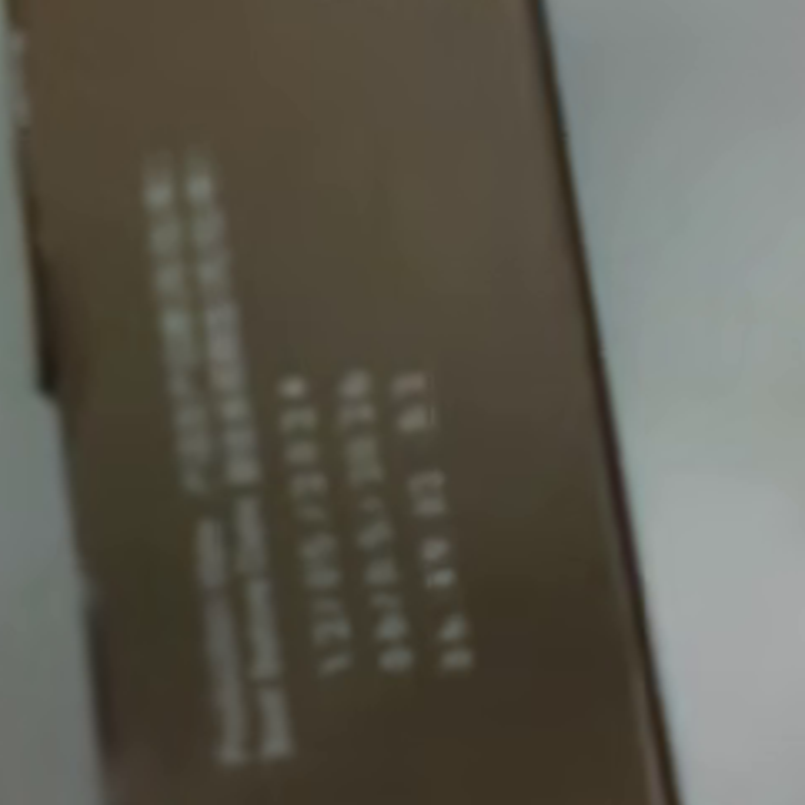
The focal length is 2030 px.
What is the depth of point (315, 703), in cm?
11.5
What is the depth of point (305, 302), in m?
0.118
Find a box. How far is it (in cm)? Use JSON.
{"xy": [335, 365], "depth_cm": 11.7}
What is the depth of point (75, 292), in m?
0.121
